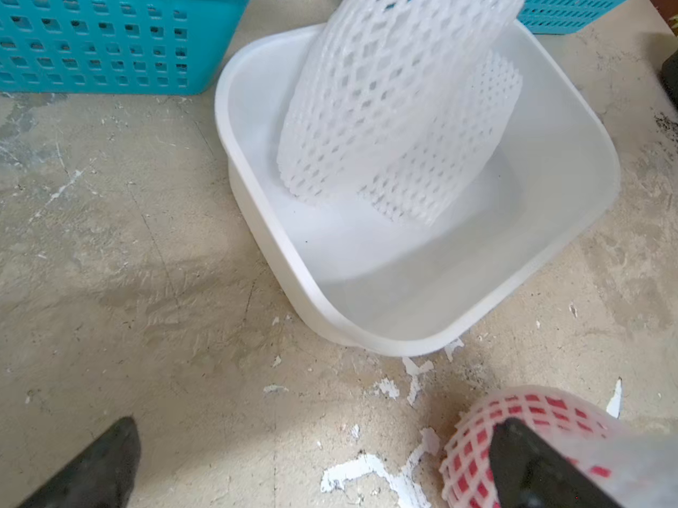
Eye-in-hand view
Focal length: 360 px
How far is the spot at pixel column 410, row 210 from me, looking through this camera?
25.0 cm
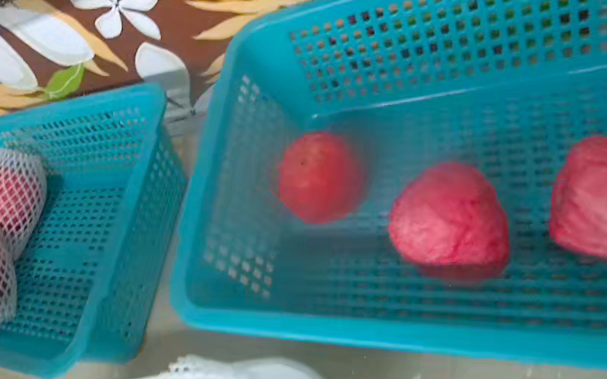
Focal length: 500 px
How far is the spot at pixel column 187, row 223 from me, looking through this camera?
36.3 cm
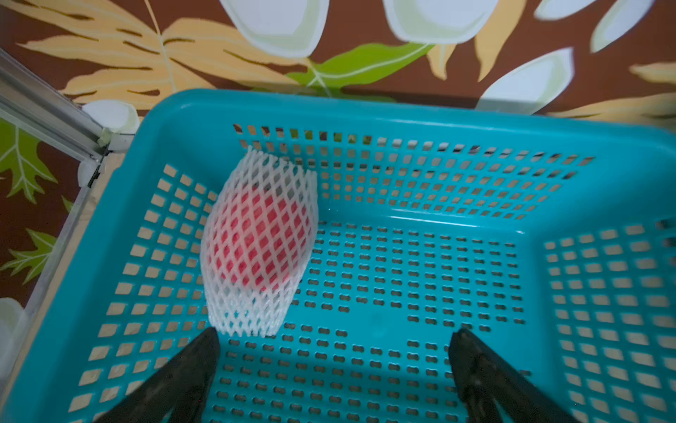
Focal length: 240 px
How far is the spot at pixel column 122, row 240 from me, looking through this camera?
13.7 cm
